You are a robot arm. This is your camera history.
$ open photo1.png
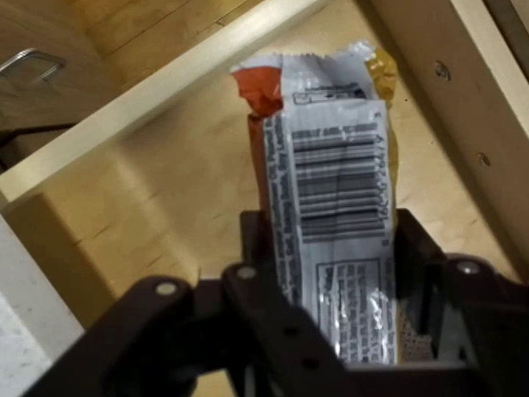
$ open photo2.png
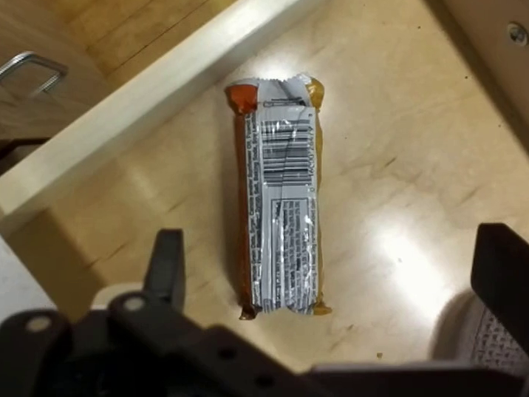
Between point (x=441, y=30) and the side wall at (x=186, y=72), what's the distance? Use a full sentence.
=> As the crow flies, point (x=441, y=30) to the side wall at (x=186, y=72) is 0.159m.
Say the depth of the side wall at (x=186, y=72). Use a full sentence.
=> From the look of it, the side wall at (x=186, y=72) is 0.188m from the camera.
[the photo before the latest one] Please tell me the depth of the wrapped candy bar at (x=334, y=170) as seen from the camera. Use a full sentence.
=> The scene depth at the wrapped candy bar at (x=334, y=170) is 0.156m.
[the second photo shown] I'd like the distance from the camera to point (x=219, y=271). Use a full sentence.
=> Point (x=219, y=271) is at a depth of 0.290m.
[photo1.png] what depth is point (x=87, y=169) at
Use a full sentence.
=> The z-distance from the camera to point (x=87, y=169) is 0.326m.
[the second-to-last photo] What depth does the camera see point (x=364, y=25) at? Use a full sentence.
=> Point (x=364, y=25) appears at a camera distance of 0.327m.
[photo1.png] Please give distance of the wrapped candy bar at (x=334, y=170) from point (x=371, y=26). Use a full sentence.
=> The straight-line distance between the wrapped candy bar at (x=334, y=170) and point (x=371, y=26) is 0.201m.
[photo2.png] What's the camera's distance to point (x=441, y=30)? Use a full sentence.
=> Relative to the camera, point (x=441, y=30) sits at a depth of 0.285m.
